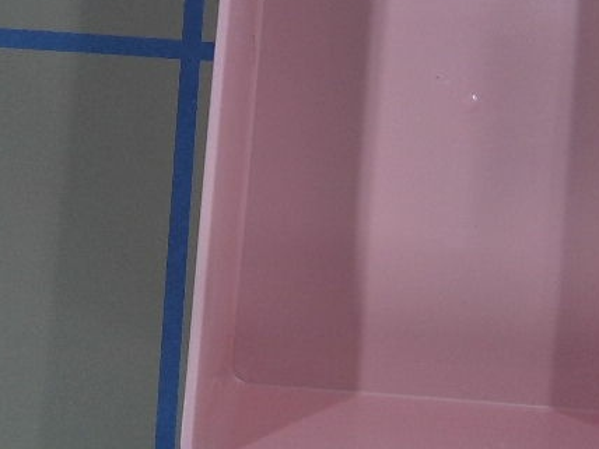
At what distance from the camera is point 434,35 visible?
334mm

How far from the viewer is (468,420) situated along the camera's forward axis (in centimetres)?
31.5

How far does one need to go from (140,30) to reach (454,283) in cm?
20.6

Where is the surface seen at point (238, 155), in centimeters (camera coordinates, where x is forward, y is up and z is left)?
(30.9, 3.3, 2.9)

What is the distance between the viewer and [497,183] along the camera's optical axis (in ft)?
1.101

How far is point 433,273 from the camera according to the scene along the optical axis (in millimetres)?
334

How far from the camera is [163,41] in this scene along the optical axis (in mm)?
328

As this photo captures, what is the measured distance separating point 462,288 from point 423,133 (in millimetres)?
82

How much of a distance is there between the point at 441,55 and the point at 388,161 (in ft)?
0.202

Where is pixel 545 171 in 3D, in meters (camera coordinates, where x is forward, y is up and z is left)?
(0.337, 0.027, -0.126)

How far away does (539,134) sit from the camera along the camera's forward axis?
33.6 centimetres

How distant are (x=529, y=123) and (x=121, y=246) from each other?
21.8 cm

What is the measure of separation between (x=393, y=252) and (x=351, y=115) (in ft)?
0.240

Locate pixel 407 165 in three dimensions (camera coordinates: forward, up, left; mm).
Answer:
(333, 30, -55)

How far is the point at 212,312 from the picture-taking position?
0.855 feet

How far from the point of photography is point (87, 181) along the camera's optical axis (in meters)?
0.327

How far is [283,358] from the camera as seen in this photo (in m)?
0.331

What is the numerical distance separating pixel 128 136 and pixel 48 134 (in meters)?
0.040
